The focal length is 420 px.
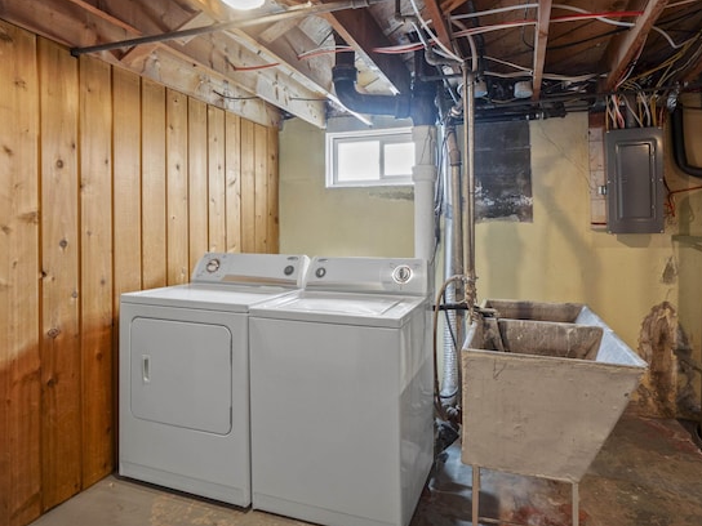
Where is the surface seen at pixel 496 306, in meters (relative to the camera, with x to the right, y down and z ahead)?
(0.77, 0.23, 2.19)

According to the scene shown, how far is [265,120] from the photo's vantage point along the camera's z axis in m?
3.28

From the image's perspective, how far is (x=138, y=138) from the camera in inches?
88.3

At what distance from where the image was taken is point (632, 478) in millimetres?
2027

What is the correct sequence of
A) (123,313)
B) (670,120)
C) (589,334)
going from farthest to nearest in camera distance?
(670,120) > (123,313) > (589,334)

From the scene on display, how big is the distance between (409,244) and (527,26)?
5.13 feet

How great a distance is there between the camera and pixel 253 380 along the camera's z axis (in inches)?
72.9

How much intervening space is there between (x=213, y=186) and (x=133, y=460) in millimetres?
1636

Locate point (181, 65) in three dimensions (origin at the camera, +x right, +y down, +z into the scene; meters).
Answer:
(-0.98, -1.14, 2.47)

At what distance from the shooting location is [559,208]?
2730 mm

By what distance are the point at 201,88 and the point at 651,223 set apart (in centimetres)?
287

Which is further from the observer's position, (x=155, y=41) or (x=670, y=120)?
(x=670, y=120)

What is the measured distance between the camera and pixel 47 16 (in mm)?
1785

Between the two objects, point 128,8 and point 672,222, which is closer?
point 128,8

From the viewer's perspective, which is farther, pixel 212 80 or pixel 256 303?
pixel 212 80

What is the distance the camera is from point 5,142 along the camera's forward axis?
169 cm

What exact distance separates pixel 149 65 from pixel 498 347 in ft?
7.47

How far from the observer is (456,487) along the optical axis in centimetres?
201

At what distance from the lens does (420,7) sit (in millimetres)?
1781

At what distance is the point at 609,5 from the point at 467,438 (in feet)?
6.61

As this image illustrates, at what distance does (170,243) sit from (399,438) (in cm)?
169

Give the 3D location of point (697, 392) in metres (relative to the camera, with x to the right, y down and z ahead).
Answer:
(2.21, 0.83, 2.57)

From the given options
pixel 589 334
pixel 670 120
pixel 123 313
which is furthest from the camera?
pixel 670 120
